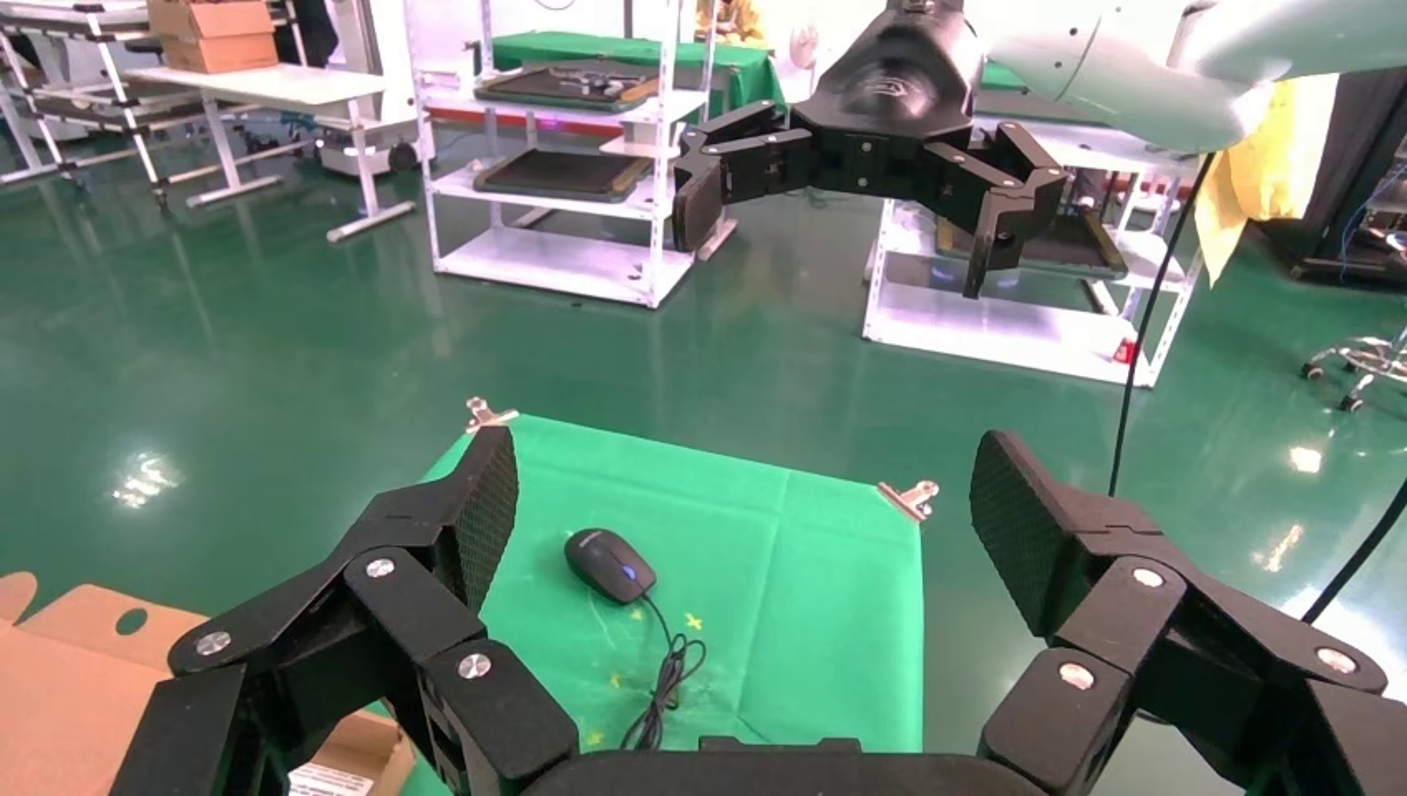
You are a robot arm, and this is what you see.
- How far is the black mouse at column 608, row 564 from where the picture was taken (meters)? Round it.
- 0.73 m
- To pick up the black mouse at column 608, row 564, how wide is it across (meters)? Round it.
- 0.05 m
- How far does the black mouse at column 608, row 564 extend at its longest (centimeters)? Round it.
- 10 cm
